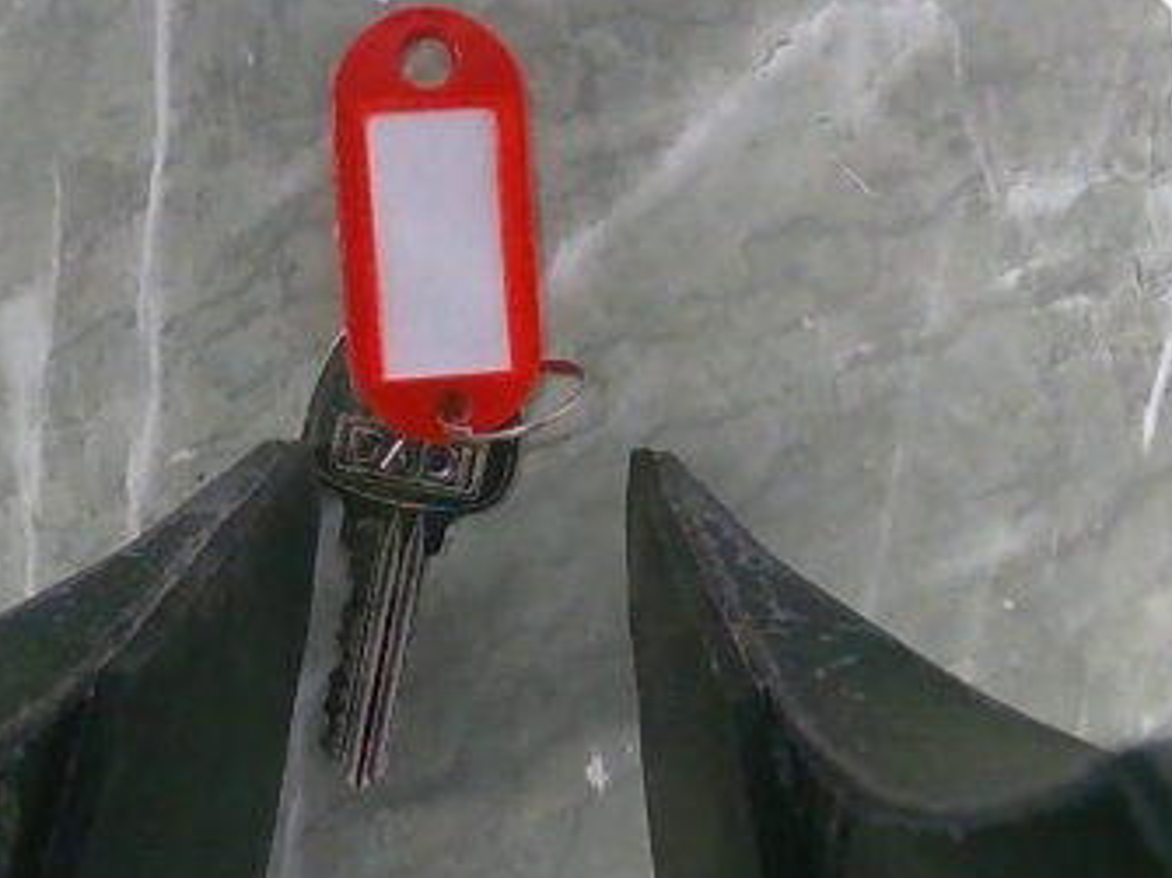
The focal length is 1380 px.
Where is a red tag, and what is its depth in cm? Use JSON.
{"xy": [432, 96], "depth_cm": 15.1}
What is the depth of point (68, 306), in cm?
15.0
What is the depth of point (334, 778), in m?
0.159
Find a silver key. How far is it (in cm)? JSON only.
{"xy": [400, 487], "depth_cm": 15.6}
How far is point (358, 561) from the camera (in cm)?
15.7
